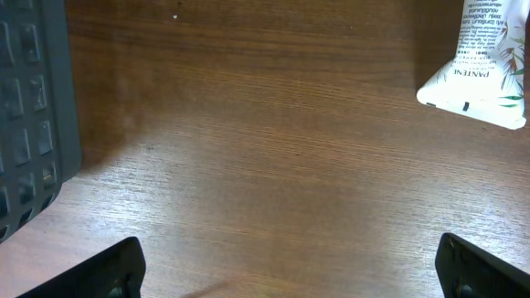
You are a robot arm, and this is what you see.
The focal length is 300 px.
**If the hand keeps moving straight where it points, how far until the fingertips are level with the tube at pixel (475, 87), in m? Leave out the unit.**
0.131

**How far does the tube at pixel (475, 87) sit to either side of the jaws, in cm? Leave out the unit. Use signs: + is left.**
-12.7

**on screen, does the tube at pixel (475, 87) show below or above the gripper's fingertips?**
above

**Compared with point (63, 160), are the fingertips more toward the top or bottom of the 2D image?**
bottom

